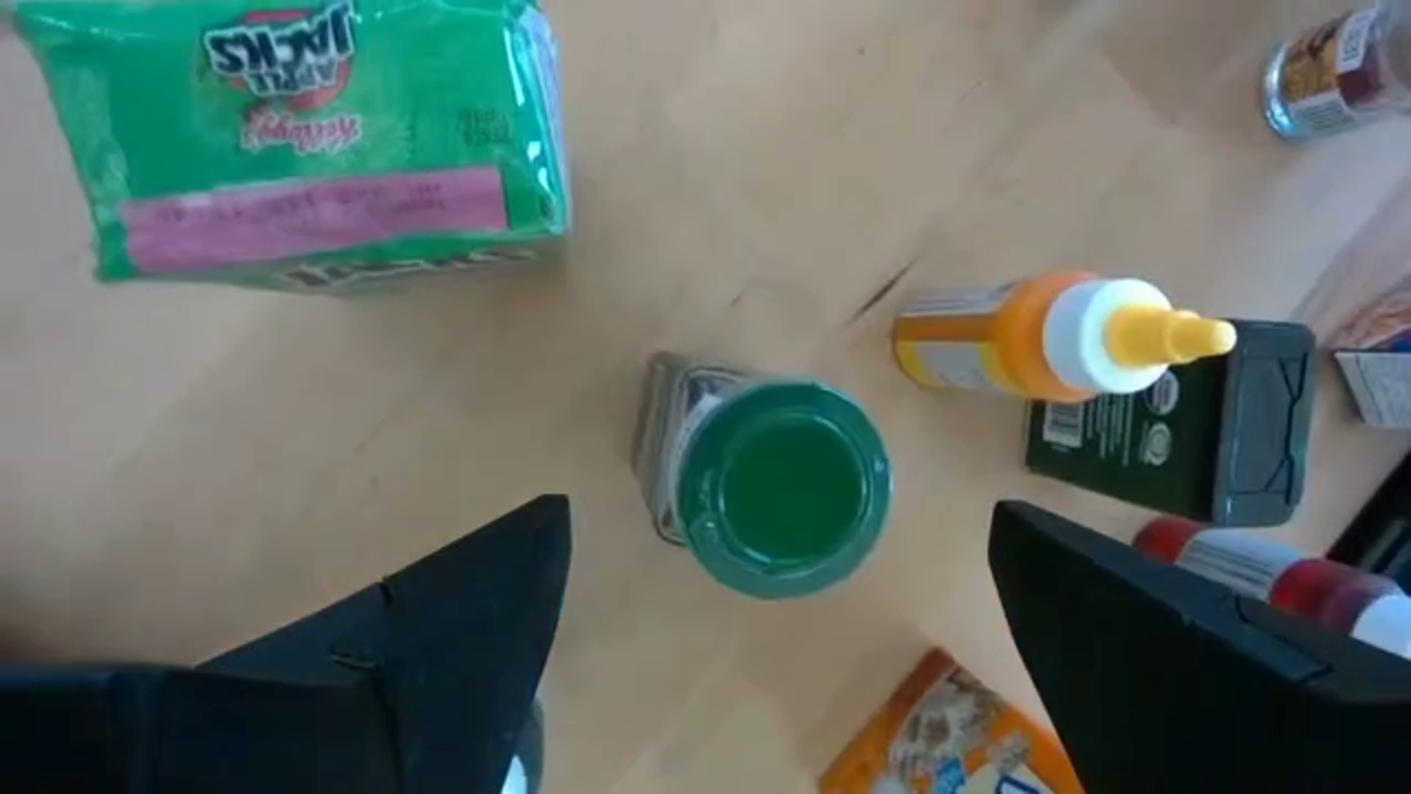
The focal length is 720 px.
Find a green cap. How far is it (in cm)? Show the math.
Position in the image: (785, 470)
Opposite edges: (686, 537), (881, 440)
Apparent span = sqrt((881 - 686)^2 + (537 - 440)^2) = 218 px
Physical span: about 4.3 cm
Distance from the camera = focal length * physical span / apparent span = 720 * 4.3 / 218 = 14.2 cm
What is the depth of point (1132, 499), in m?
0.226
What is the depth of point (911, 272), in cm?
25.8
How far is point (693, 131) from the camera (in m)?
0.237
